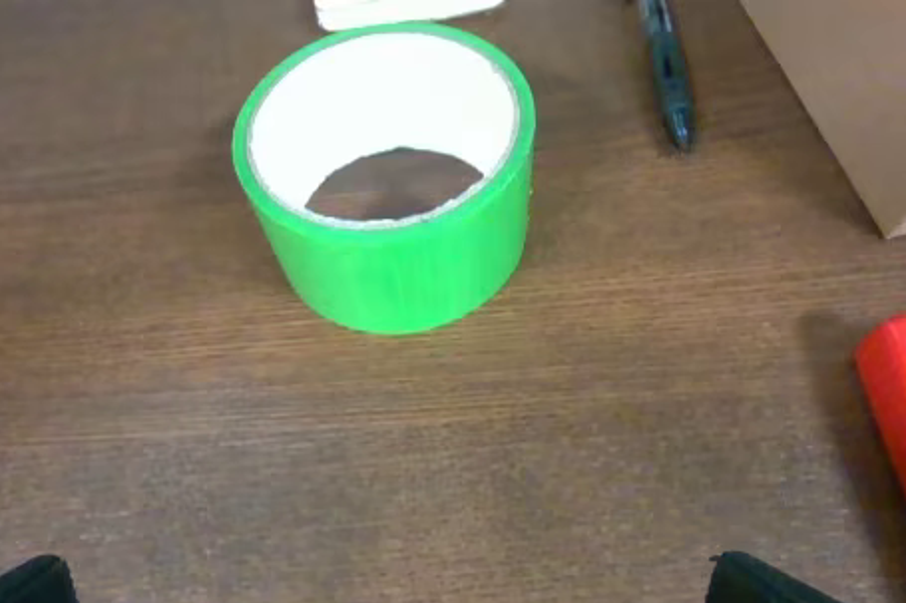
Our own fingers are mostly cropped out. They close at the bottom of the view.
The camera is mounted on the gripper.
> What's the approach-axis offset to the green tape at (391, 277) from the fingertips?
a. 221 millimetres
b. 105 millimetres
b. 105 millimetres
